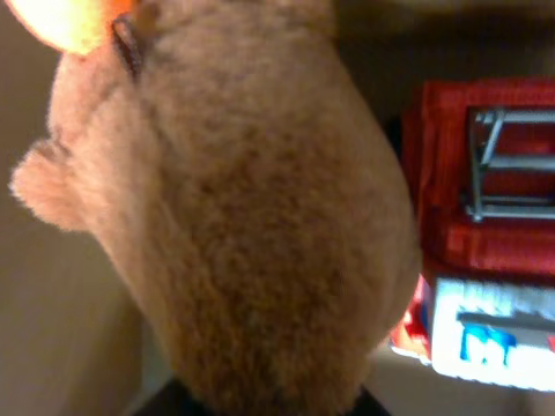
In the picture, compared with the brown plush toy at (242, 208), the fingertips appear lower.
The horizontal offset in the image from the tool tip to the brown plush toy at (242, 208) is 3 millimeters to the left.
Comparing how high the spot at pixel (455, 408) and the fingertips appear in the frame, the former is lower.
